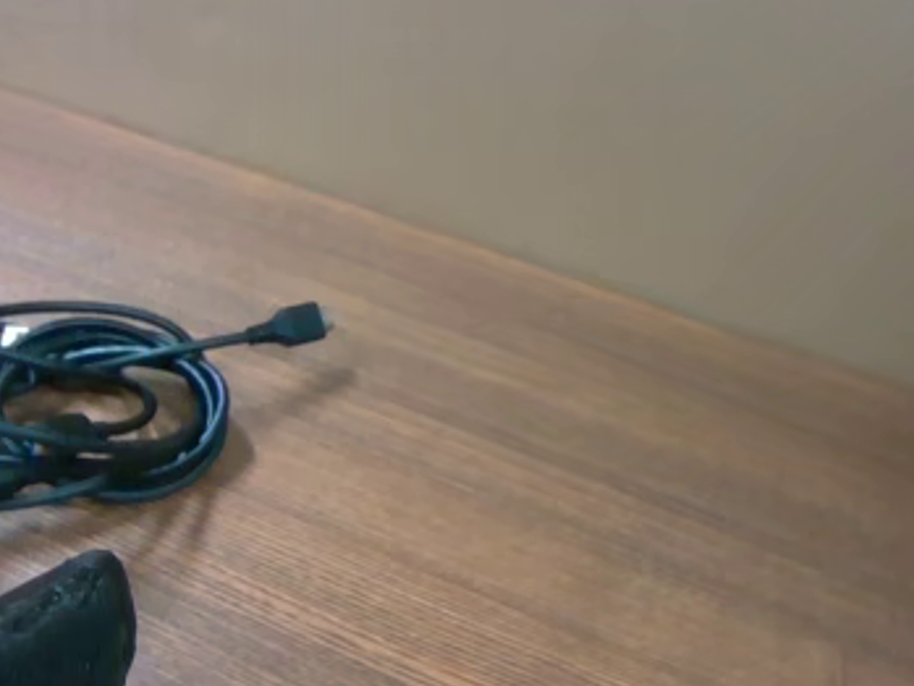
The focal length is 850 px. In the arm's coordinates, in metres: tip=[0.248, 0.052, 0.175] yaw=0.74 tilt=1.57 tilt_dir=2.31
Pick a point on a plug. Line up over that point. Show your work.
Plug: pixel (302, 325)
Going straight down, the gripper lands: below the image
Gap right in the image ≈ -0.095 m
Gap up in the image ≈ 0.313 m
Image right, in the arm's axes = (cos(yaw), sin(yaw)) = (cos(0.74), sin(0.74)) = (0.738, 0.674)
Image up, in the arm's axes = (-sin(yaw), cos(yaw)) = (-0.674, 0.738)
Move = gap right × image right + gap up × image up = -0.095 × (0.738, 0.674) + 0.313 × (-0.674, 0.738) = (-0.281, 0.167) m
Goal = tip + move = (0.248, 0.052) + (-0.281, 0.167) = (-0.033, 0.219) m
Distance to move = √((-0.281)² + 0.167²) = 0.327 m
Lined up before the move (within 0.02 m)? 0.327 ≥ 0.02, so no
